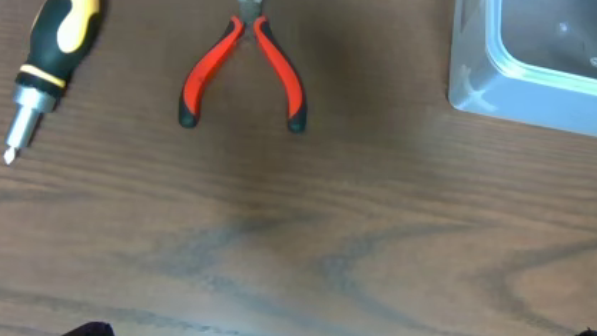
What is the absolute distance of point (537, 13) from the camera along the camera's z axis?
33.7cm

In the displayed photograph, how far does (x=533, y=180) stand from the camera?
1.030 feet

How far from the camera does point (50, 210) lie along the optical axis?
29.9cm

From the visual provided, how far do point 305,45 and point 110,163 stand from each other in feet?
0.49

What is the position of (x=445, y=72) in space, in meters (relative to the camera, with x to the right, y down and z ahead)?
(0.106, -0.069, 0.328)

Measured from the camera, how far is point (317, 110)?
318 mm

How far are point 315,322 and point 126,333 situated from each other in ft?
0.37

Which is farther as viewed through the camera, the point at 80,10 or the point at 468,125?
the point at 468,125

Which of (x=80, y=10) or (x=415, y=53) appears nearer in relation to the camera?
(x=80, y=10)

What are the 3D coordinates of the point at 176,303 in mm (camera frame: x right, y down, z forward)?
(-74, 84, 290)

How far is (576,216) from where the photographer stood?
0.31 m

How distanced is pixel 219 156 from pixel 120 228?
0.07m

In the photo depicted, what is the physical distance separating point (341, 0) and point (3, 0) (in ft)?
0.73

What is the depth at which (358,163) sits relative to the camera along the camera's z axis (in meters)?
0.31

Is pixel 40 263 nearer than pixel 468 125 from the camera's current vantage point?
Yes

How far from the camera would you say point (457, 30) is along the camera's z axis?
317mm

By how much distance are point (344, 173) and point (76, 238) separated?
17.1 cm

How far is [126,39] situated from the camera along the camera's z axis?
1.062 ft

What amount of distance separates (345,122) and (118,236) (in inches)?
6.39

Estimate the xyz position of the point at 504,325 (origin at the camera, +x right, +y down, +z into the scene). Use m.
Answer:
(0.138, 0.105, 0.294)

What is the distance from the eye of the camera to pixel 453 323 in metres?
0.29
